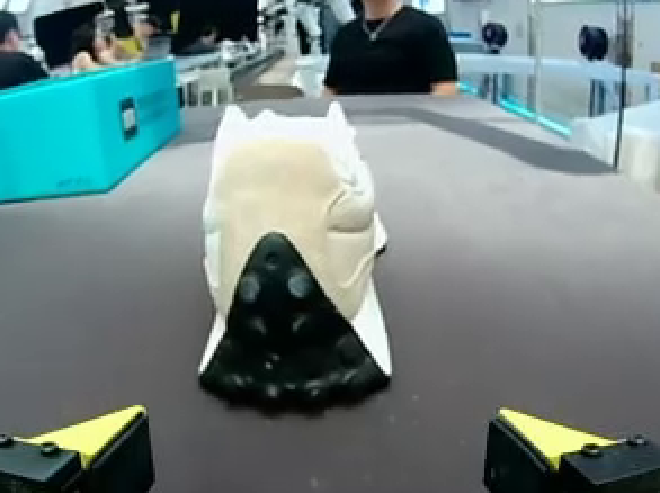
1. If you faced the camera, which of your ears, right or left, would be farther from the shoebox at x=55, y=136?
[A] right
[B] left
B
2. If y grows downward from the top of the photo, does the shoe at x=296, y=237 have a smaller y than the shoebox?
[A] no
[B] yes
A
3. Which side of the frame, right or left, holds the shoebox?
[A] right
[B] left
B
4. If fog creeps into the image from the bottom edge, which of the shoe or the shoebox is swallowed first?
[A] the shoebox
[B] the shoe
B
